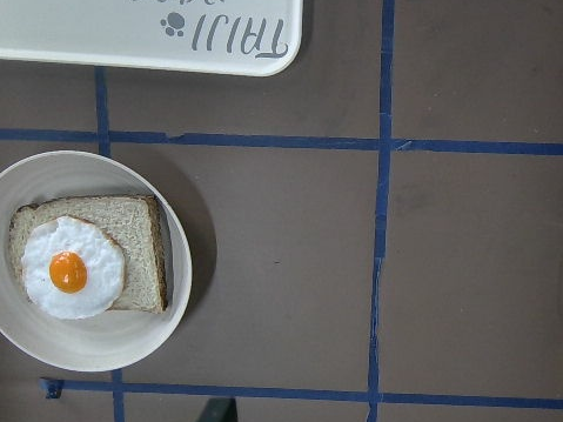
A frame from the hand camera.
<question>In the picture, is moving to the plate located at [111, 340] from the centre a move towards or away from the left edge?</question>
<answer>Towards.</answer>
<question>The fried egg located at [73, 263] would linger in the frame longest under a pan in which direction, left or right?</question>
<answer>Left.</answer>
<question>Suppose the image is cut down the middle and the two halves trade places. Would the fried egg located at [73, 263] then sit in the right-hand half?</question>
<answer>Yes.</answer>
